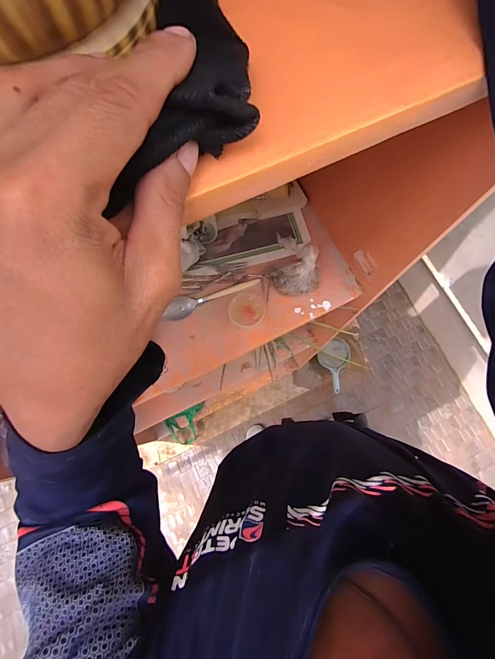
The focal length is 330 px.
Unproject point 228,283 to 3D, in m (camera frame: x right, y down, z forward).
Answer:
(-0.033, -0.083, 0.588)

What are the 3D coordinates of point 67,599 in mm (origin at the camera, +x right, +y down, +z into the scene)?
(-126, 189, 227)

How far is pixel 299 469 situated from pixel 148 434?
43.34 inches

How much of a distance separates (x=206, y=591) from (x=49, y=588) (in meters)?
0.11

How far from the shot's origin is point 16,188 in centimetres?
8.7

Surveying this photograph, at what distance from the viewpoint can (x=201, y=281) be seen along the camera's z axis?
590 mm

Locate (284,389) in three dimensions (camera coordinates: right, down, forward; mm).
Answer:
(168, 269, 1465)

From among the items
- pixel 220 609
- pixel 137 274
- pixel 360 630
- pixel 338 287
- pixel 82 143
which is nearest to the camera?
pixel 82 143

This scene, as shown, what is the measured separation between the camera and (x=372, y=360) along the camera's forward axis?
149.2 centimetres

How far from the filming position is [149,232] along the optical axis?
0.13 meters

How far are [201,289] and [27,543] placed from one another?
0.41 meters

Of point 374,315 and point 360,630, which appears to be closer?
point 360,630

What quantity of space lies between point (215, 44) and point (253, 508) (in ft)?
1.02

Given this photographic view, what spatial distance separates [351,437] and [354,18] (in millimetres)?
362

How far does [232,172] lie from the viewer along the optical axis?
15.3 cm

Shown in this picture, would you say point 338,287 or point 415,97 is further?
point 338,287

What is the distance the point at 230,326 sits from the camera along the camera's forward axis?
0.57 m

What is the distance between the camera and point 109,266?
112mm

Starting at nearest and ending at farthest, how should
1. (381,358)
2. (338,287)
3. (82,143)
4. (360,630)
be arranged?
(82,143), (360,630), (338,287), (381,358)

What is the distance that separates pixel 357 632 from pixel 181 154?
0.790 ft

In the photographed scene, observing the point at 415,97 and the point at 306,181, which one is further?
the point at 306,181

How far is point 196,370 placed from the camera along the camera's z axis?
56.1 centimetres

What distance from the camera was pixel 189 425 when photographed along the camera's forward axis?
1.34 meters
